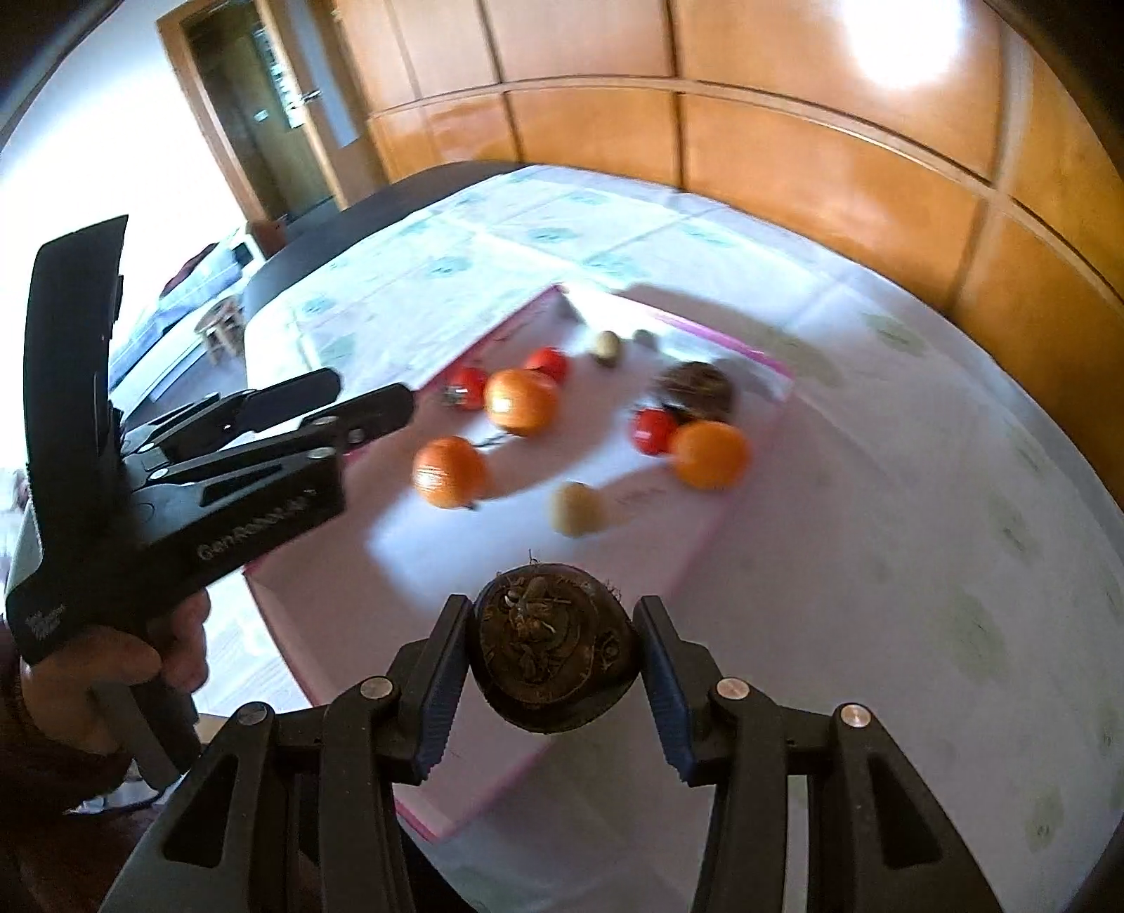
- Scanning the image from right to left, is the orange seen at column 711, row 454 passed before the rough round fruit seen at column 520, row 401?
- Yes.
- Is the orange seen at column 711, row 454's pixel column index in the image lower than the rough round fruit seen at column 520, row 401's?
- No.
